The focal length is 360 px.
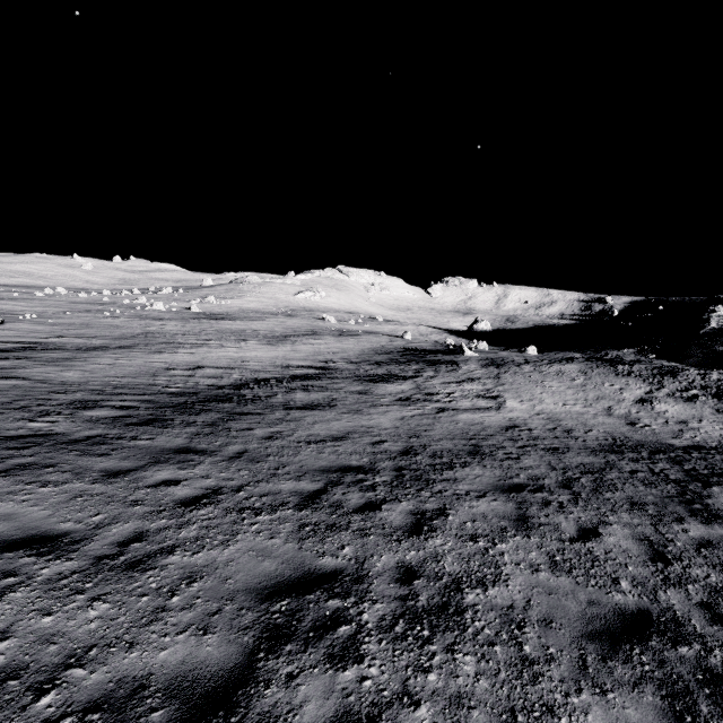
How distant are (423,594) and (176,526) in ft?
13.1

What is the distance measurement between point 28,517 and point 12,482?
166cm

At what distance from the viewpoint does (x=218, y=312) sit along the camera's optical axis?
65875 mm

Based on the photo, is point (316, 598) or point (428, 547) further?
point (428, 547)

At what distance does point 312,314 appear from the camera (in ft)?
259

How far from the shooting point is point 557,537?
6.51 metres

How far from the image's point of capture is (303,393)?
17578mm

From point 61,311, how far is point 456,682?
56.9 m

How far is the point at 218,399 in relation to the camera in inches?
594

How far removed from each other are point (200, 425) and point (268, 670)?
9.06 m

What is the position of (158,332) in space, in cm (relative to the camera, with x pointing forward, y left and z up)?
(3478, 1951, 277)

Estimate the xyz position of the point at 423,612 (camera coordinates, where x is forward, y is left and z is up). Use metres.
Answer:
(4.45, -0.76, -3.10)

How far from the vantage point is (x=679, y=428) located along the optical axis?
16.2 metres

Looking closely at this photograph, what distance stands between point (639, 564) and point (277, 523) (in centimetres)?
600

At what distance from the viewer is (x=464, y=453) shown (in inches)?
430

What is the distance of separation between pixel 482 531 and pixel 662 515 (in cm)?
441

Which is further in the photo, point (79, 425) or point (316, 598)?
point (79, 425)

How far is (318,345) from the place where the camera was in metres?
37.8

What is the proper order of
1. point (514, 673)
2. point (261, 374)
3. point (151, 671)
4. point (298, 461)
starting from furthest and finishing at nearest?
1. point (261, 374)
2. point (298, 461)
3. point (514, 673)
4. point (151, 671)

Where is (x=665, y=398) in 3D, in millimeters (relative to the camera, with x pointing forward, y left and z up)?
(20328, -17120, -2065)

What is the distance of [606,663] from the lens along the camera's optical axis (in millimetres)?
3936

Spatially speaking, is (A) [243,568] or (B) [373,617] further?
(A) [243,568]

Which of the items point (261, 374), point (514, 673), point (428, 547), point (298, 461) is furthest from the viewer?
point (261, 374)
